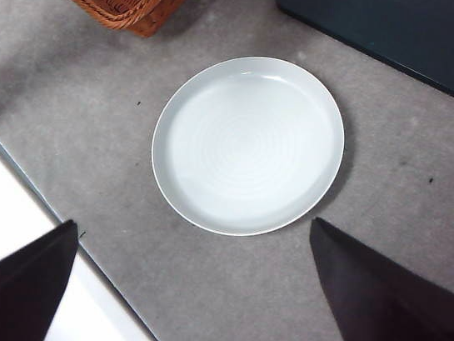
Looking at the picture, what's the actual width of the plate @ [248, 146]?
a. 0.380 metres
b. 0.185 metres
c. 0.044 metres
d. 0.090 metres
b
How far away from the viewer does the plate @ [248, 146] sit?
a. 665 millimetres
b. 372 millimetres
b
